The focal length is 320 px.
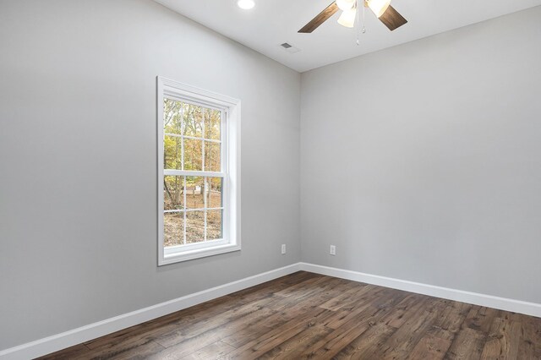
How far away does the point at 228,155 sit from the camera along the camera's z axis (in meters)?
3.73

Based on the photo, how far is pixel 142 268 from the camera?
9.18ft

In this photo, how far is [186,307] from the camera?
10.2ft

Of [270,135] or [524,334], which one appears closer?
[524,334]

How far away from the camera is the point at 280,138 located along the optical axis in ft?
14.2

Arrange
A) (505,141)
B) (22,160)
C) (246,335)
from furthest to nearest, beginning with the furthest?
(505,141) → (246,335) → (22,160)

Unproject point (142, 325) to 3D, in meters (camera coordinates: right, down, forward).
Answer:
(-1.08, 1.23, 2.71)

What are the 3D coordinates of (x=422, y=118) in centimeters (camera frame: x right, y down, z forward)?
(171, -69, 361)

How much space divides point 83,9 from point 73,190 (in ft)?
4.55

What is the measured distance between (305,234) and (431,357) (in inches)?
96.8

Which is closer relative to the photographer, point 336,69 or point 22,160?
point 22,160

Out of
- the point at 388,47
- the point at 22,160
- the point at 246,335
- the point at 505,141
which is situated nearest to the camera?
the point at 22,160

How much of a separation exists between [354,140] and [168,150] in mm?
2317

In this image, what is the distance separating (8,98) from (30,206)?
0.73m

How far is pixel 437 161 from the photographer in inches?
138

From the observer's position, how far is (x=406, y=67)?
3.73m

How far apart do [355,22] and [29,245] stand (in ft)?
11.2

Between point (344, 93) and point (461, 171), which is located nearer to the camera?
point (461, 171)

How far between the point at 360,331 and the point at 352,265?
1511mm

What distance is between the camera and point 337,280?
4074 mm

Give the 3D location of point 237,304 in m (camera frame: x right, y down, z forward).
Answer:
(-0.34, 1.25, 3.23)

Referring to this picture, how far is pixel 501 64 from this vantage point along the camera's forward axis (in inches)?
124

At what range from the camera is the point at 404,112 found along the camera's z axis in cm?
374
